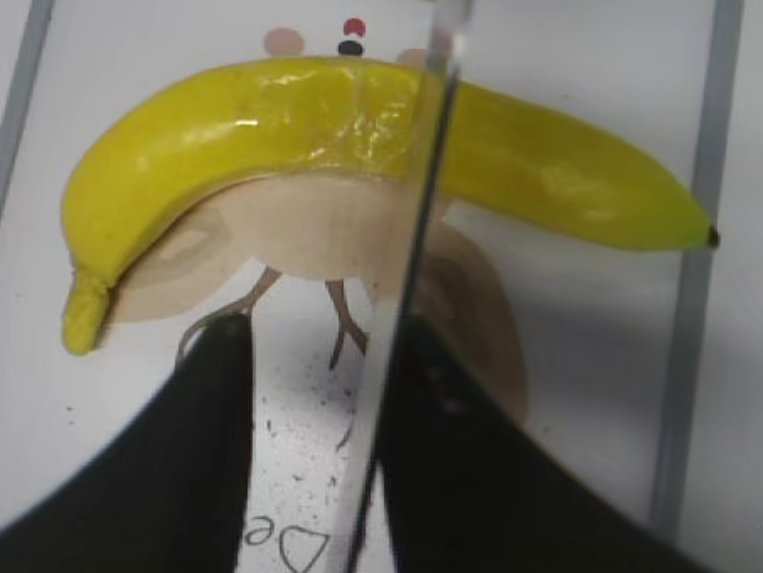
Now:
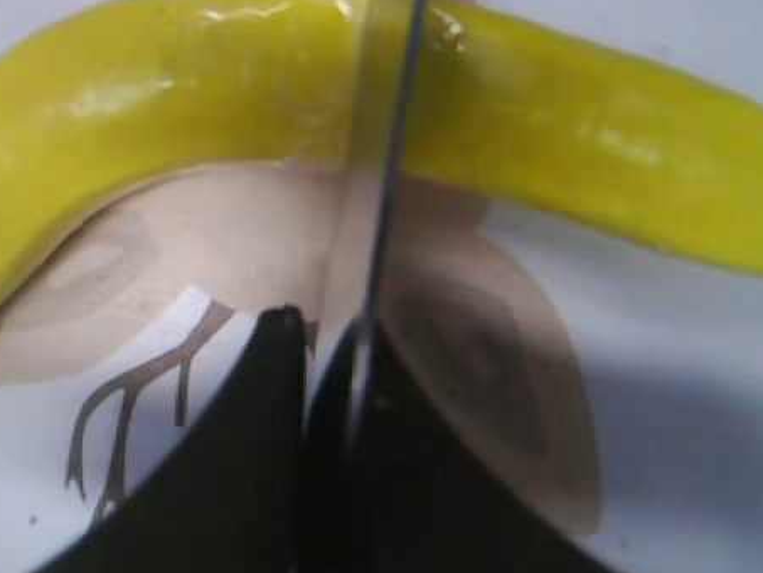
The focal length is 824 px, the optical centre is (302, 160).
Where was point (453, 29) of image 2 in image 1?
[414, 87]
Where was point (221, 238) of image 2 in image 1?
[271, 224]
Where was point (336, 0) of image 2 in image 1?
[344, 70]
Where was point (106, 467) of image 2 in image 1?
hidden
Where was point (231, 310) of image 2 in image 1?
[279, 273]
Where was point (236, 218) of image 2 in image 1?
[281, 211]
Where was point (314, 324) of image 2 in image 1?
[332, 281]
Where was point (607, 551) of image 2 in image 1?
[529, 432]
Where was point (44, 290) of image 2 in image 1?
[157, 259]
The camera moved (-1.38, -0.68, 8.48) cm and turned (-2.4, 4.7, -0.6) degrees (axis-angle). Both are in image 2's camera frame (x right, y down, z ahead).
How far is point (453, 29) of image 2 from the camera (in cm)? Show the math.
Same point in image 1: (414, 87)
Lens distortion: small
Corrected for the turn = (414, 87) rotated by (2.4, -4.7, 0.6) degrees = (347, 54)
Parallax in x = 347 - 453 = -106 px
Pixels from centre = 347 - 302 = 45 px
Depth = (focal length * move right - pixels from centre * move ahead) / parallax = (824 * (-1.38) - 45 * 8.48) / (-106) = (-1137.12 - 381.6) / (-106) = -1518.72 / (-106) = 14.3 cm
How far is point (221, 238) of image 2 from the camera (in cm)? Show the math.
Same point in image 1: (271, 224)
Lens distortion: small
Corrected for the turn = (271, 224) rotated by (2.4, -4.7, 0.6) degrees = (203, 189)
Parallax in y = 189 - 238 = -49 px
Pixels from centre = 189 - 160 = 29 px
Depth = (focal length * move down - pixels from centre * move ahead) / parallax = (824 * (-0.68) - 29 * 8.48) / (-49) = (-560.32 - 245.92) / (-49) = -806.24 / (-49) = 16.5 cm
